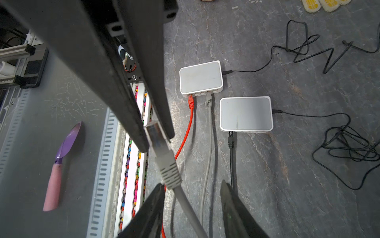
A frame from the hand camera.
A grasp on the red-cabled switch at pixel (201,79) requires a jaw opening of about 3 inches.
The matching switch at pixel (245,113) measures 3 inches across.
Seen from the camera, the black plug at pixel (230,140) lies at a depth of 11 inches.
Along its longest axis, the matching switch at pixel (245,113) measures 4 inches.
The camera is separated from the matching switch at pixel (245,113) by 11 inches.
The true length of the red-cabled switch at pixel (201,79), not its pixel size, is 4 inches.
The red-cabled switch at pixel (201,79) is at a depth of 13 inches.
